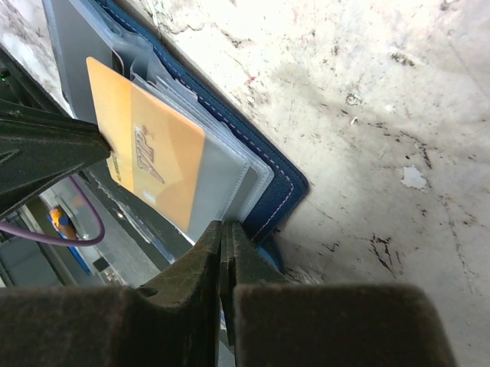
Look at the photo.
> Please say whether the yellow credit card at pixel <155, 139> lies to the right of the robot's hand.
no
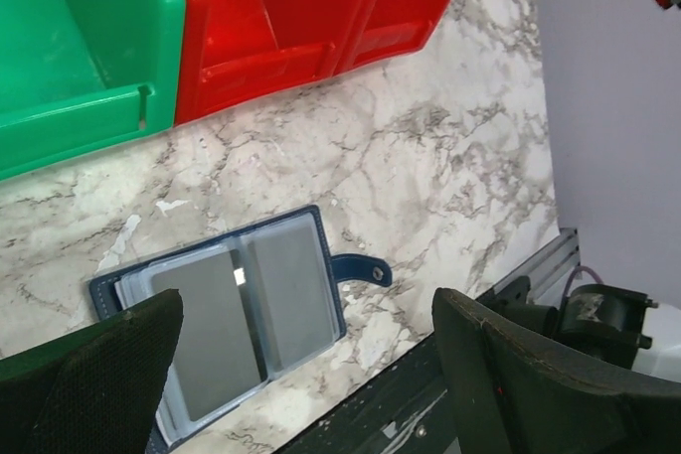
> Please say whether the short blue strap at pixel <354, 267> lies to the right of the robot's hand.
yes
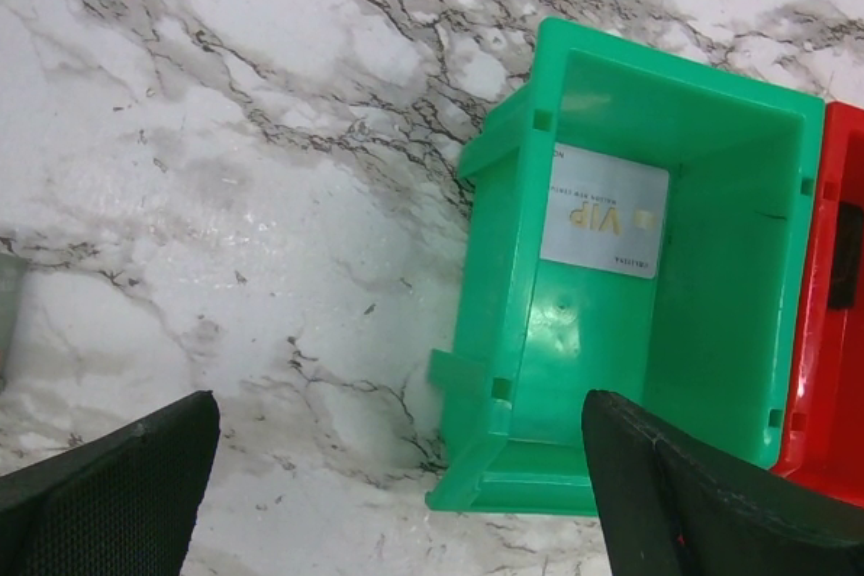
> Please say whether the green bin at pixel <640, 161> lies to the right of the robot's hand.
yes
